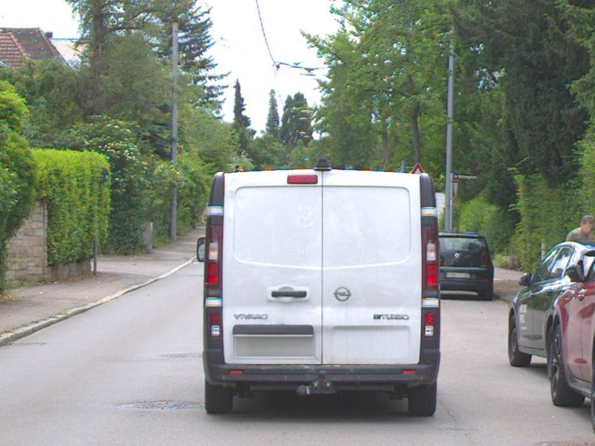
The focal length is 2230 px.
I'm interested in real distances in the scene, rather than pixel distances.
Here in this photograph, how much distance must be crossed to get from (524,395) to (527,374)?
2.95 metres

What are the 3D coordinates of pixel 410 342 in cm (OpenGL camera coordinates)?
(84, -89, -1656)

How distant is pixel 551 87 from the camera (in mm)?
49907

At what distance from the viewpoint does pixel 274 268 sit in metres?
16.6

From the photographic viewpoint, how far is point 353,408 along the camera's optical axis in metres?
18.2

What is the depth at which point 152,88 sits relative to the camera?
7895cm

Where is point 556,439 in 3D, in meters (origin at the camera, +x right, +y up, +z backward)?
(1.86, -1.55, -16.00)

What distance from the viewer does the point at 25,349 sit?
27326 mm

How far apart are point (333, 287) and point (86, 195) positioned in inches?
1438

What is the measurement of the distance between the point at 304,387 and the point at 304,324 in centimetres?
46

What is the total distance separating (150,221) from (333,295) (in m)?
60.6

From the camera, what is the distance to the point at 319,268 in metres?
16.6

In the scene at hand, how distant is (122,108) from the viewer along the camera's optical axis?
75.1 meters

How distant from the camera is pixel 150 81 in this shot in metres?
77.5

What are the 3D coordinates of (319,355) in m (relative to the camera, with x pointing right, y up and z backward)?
(0.16, -0.98, -16.57)

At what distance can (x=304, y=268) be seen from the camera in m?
16.6

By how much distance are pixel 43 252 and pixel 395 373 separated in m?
34.8
